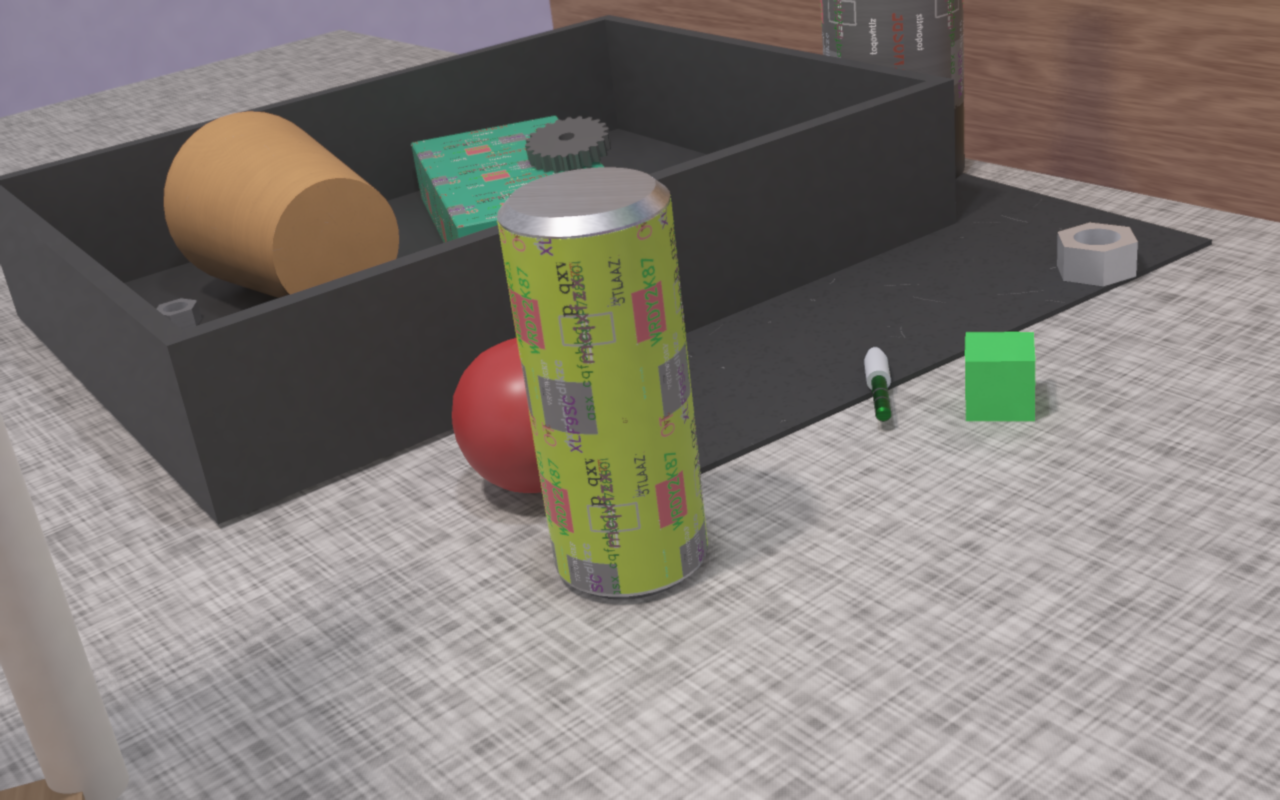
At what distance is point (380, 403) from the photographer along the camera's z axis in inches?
22.40

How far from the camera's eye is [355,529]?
0.534m

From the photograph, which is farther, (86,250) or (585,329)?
(86,250)

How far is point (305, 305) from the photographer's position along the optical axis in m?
0.537

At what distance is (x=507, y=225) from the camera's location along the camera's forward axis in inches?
16.71

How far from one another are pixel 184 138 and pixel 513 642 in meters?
0.444

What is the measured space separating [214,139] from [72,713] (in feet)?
1.257

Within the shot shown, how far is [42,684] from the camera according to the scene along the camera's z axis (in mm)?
389

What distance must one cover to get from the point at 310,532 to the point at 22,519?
0.552ft

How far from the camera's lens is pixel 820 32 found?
1243 millimetres

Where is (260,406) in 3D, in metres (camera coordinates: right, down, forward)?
(-0.143, 0.002, 0.539)

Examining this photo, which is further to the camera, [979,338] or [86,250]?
[86,250]

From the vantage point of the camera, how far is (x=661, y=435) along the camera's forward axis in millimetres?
447

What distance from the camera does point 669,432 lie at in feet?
1.475

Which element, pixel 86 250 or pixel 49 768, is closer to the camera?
pixel 49 768

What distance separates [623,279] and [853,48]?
1.277ft

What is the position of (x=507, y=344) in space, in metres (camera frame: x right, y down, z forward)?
(-0.049, -0.020, 0.527)
